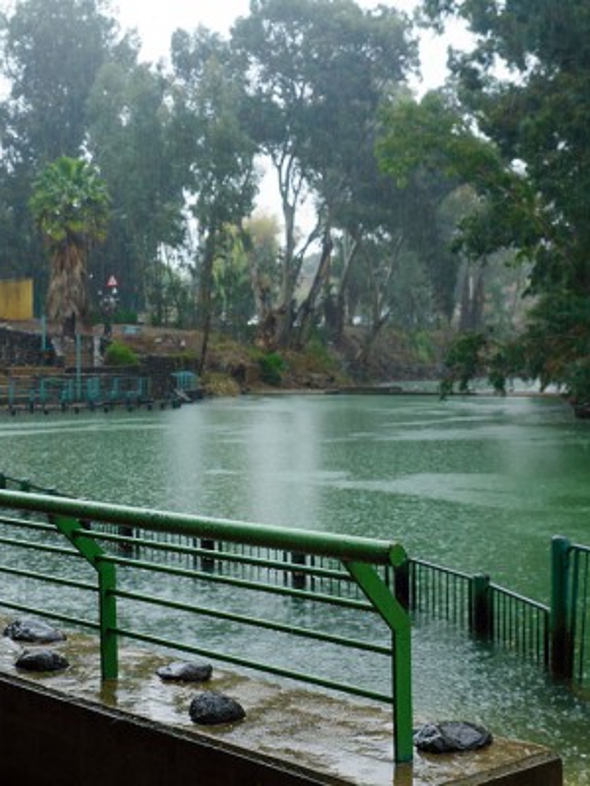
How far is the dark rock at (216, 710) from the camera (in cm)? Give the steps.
Edges: (187, 710), (245, 710)
True size: about 18.6 cm
Size in the image = 245 - 187 = 58 px
Focal length: about 1150 px
Distance from the camera = focal length * true size / size in the image = 1150 * 18.6 / 58 = 368.8 cm
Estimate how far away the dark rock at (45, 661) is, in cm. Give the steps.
Edges: (14, 661), (68, 661)
True size: about 20.3 cm
Size in the image = 68 - 14 = 54 px
Distance from the camera = focal length * true size / size in the image = 1150 * 20.3 / 54 = 432.3 cm
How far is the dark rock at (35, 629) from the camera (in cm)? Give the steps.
Edges: (4, 628), (66, 636)
True size: about 26.1 cm
Size in the image = sqrt((66 - 4)^2 + (636 - 628)^2) = 63 px
Distance from the camera = focal length * true size / size in the image = 1150 * 26.1 / 63 = 476.4 cm
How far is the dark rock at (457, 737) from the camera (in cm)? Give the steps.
Edges: (413, 738), (492, 735)
True size: about 23.2 cm
Size in the image = sqrt((492 - 413)^2 + (738 - 735)^2) = 79 px
Distance from the camera = focal length * true size / size in the image = 1150 * 23.2 / 79 = 337.7 cm
